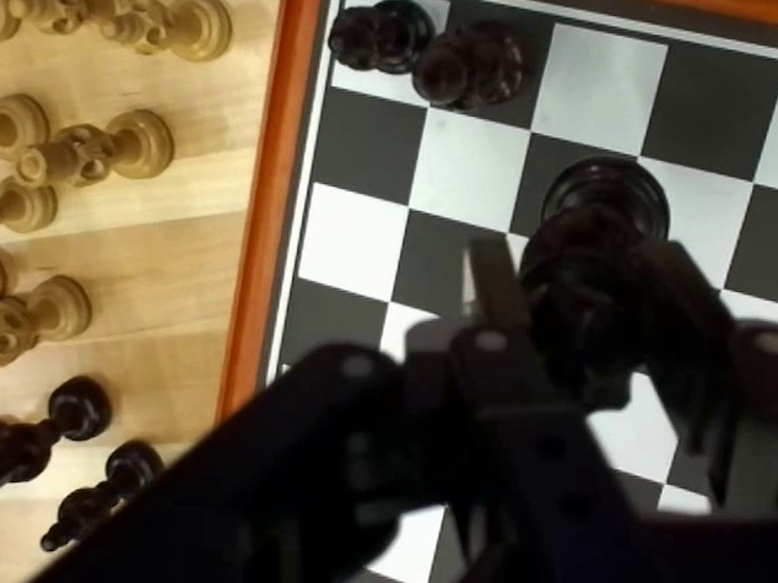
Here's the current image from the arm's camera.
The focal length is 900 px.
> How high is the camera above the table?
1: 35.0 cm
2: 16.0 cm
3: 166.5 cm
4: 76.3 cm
1
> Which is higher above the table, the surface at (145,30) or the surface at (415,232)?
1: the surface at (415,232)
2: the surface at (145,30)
2
